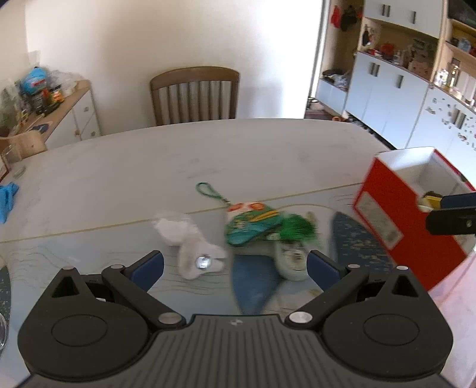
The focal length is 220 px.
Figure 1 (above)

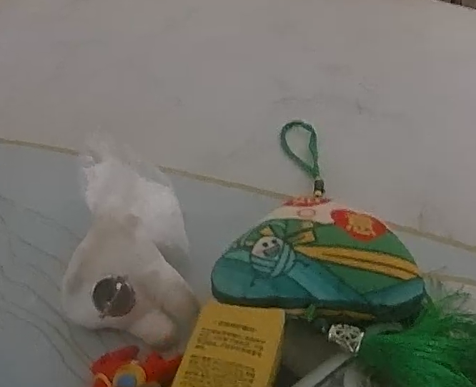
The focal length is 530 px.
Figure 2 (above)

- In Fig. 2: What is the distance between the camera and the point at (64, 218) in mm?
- roughly 280 millimetres
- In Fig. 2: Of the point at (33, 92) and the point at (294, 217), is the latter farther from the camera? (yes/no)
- no
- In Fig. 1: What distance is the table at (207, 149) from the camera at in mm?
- roughly 454 millimetres
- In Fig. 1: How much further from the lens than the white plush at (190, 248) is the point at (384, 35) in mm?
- roughly 1379 millimetres
